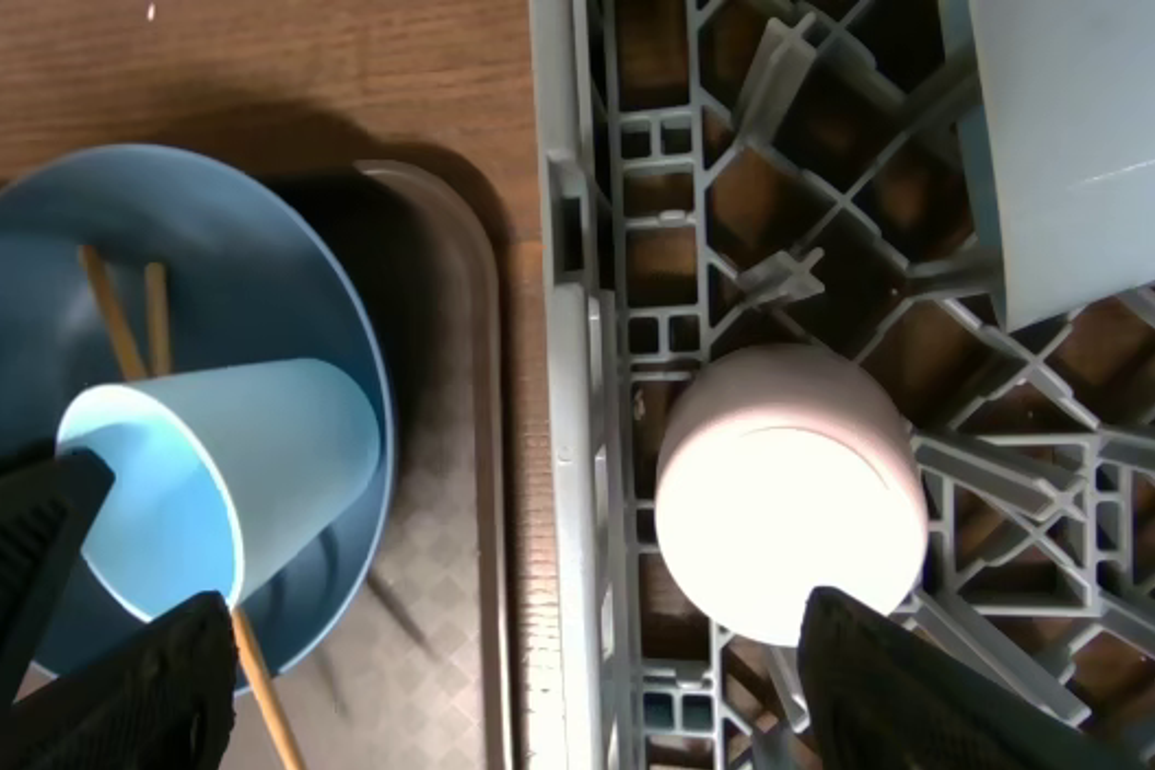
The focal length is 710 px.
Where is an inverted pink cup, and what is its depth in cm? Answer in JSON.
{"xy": [792, 504], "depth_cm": 15.2}
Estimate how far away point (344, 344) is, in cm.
27.1
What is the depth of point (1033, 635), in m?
0.230
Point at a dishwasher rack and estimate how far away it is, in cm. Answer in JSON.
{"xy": [727, 178], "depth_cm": 24.7}
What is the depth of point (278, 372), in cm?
23.7
